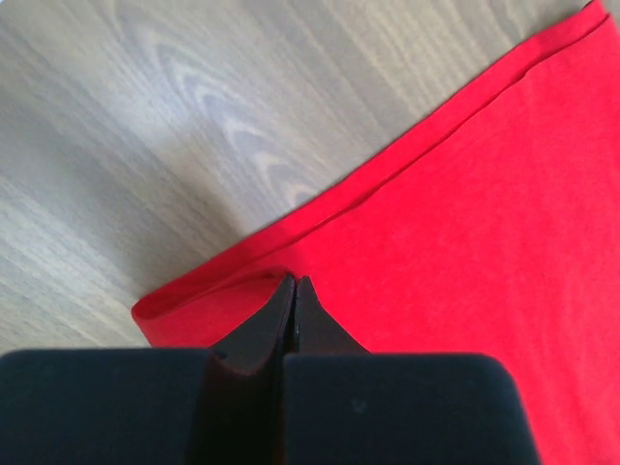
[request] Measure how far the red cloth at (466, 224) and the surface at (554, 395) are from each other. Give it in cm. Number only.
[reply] 18.1
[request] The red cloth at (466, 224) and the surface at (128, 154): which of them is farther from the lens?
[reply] red cloth at (466, 224)
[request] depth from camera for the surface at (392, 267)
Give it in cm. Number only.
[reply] 23.2
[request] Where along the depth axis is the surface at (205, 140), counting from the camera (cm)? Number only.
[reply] 18.4
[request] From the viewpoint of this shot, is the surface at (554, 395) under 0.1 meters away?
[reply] no
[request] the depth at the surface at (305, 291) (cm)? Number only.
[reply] 12.4
